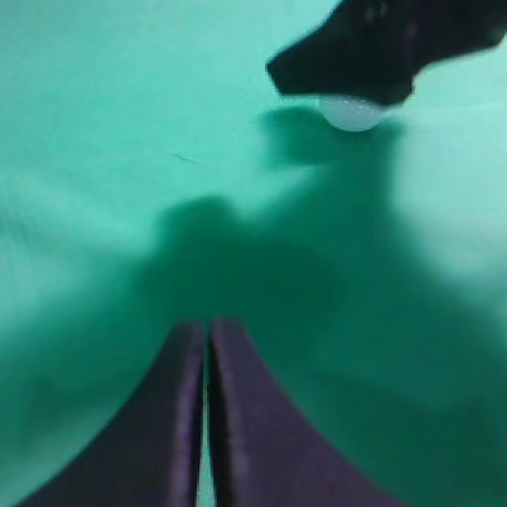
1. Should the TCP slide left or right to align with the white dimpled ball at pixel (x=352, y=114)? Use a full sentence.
With the gripper as reference, the white dimpled ball at pixel (x=352, y=114) sits to the right.
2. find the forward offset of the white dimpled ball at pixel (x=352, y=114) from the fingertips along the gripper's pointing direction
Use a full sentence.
The gripper's remaining advance to be level with the white dimpled ball at pixel (x=352, y=114) is 23.3 centimeters.
